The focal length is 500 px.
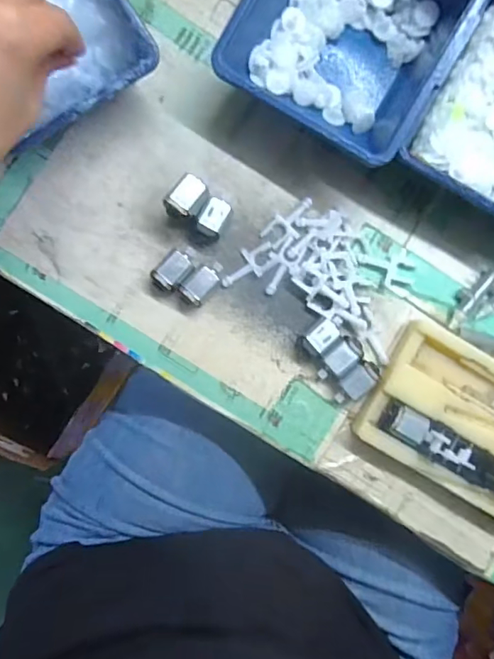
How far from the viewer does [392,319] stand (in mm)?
345

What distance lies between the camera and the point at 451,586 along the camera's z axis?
0.430 meters

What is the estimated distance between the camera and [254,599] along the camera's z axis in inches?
13.46

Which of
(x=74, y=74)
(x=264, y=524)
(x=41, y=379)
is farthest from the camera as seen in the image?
(x=41, y=379)

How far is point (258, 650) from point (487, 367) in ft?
0.732

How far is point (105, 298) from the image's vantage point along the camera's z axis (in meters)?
0.331

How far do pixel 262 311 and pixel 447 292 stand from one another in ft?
0.421

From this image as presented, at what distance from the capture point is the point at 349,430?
1.130ft

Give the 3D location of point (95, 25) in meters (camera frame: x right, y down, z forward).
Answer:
(-0.091, -0.183, 0.296)

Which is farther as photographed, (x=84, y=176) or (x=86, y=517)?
(x=86, y=517)

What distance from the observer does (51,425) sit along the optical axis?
2.286ft

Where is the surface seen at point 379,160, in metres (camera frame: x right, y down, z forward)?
(0.077, -0.099, 0.289)

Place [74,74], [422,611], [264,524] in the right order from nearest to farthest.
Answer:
1. [74,74]
2. [422,611]
3. [264,524]

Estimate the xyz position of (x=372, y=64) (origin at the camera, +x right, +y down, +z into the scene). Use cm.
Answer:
(8.6, -18.1, 33.5)

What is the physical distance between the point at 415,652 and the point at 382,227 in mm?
334

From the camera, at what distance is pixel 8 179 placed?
32.5 centimetres

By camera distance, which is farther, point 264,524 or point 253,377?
point 264,524

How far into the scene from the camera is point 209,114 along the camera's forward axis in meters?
0.333

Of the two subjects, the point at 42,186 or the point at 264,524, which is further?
the point at 264,524

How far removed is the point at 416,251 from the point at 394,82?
115 mm

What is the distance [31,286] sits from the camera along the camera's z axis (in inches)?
12.86

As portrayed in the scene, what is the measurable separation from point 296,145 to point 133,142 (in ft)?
0.360

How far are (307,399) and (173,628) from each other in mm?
161
